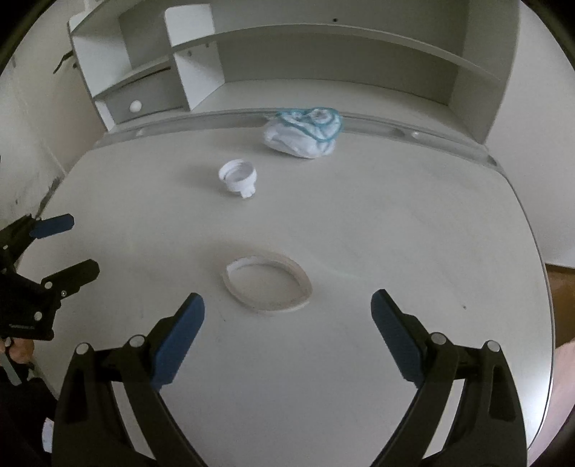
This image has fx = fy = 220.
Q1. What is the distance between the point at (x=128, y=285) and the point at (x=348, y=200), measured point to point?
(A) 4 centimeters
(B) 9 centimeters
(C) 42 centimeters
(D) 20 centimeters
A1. D

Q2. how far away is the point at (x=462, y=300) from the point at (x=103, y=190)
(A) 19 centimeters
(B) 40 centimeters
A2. B

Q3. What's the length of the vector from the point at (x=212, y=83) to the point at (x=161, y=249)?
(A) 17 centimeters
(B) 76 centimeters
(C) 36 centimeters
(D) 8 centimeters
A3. C

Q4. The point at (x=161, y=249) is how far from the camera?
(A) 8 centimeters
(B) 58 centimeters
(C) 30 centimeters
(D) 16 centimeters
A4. D

